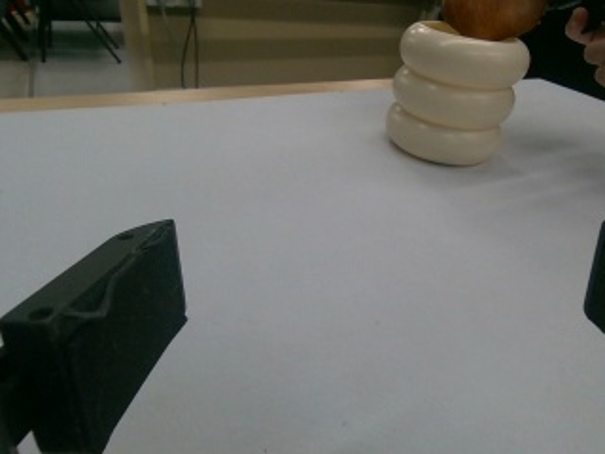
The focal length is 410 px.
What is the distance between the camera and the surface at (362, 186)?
I'd estimate 30.3 cm.

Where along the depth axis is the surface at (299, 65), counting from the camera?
Approximately 160.7 cm.

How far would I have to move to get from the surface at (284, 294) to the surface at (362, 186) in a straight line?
About 12.7 cm.

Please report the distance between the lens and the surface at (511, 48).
29.1 cm or so.

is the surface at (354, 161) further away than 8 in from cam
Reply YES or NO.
YES

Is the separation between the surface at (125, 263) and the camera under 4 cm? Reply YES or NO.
NO

